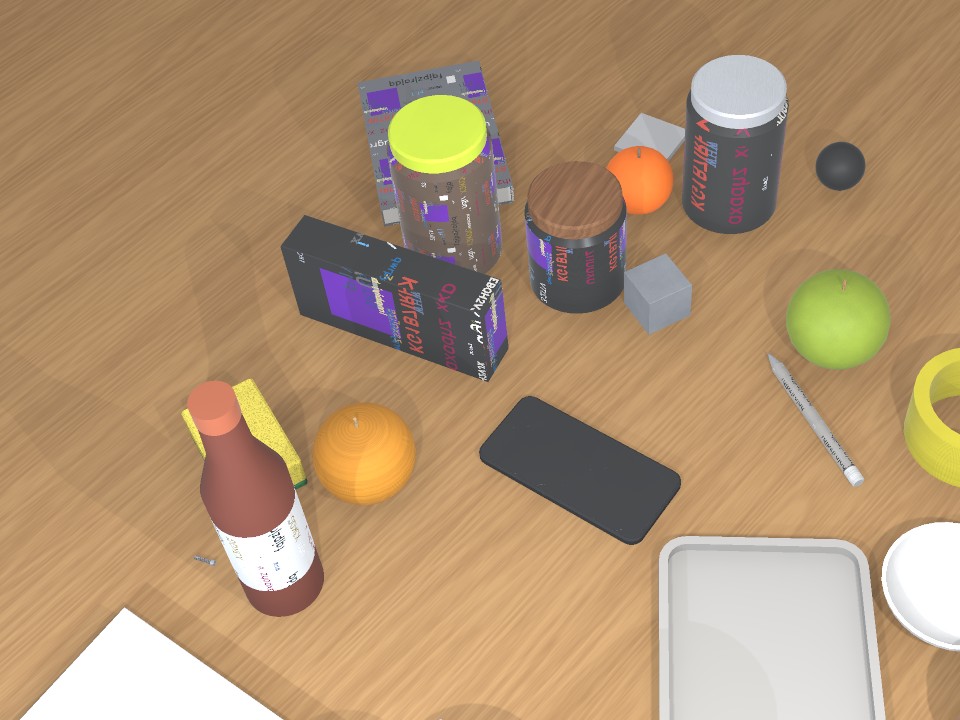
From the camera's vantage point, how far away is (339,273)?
1.11 metres

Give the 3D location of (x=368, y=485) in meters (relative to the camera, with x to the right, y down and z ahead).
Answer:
(-0.082, 0.093, 1.017)

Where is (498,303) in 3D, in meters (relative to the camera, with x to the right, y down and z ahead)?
(0.015, -0.045, 1.087)

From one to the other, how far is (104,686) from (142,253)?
17.16 inches

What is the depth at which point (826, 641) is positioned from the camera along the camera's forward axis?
0.96 meters

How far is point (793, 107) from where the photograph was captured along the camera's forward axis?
129.3 centimetres

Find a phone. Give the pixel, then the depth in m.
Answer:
(581, 469), 1.058 m

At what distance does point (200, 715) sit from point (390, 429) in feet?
0.80

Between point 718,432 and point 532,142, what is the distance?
1.198 ft

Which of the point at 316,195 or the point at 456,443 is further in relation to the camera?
the point at 316,195

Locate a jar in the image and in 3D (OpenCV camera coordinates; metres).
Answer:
(734, 143), at (0.205, -0.175, 1.110)

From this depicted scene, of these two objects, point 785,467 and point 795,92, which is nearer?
point 785,467

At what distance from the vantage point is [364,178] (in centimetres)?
128.2

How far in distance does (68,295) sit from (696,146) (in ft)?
1.85

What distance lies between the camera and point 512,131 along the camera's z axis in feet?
4.28

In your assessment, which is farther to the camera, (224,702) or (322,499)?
(322,499)

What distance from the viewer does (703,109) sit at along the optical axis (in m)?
1.10

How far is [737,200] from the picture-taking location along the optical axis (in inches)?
45.72

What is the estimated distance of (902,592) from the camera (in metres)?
0.97
